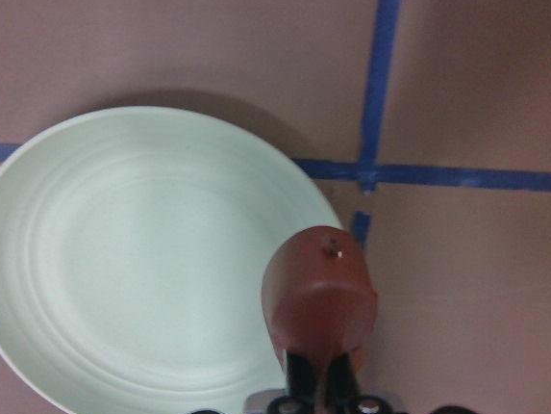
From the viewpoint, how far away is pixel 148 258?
0.831 feet

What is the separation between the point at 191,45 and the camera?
21.3 centimetres

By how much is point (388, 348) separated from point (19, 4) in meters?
0.27

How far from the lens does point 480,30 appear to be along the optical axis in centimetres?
20.5

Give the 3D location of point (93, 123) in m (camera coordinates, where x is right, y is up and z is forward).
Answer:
(-0.087, 0.040, 0.214)

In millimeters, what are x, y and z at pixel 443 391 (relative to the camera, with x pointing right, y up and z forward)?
(109, -119, 285)

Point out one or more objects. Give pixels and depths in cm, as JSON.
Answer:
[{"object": "bun", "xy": [320, 297], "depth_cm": 13.9}]

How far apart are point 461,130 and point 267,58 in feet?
0.34

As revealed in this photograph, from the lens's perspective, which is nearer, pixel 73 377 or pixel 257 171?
pixel 257 171

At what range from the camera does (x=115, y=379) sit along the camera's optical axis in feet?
0.92

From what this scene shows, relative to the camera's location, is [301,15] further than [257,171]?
No

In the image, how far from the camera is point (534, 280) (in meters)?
0.25

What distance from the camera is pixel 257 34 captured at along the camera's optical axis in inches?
8.25

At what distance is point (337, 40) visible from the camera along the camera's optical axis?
8.23 inches

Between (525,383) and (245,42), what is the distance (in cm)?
26.8

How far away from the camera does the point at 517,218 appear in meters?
0.24

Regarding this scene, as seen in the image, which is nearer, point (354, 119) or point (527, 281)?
point (354, 119)

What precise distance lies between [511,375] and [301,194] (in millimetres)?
186
